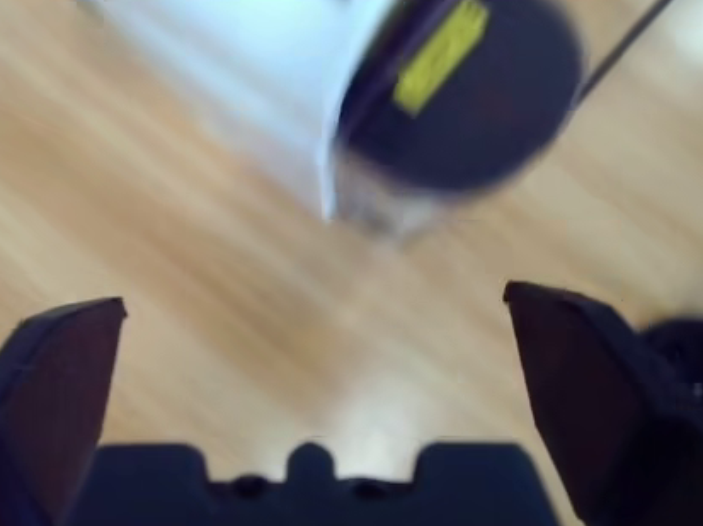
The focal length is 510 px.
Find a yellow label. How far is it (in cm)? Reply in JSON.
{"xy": [440, 53], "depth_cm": 20.5}
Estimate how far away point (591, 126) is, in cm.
36.6
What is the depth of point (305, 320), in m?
0.38
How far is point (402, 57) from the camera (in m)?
0.20
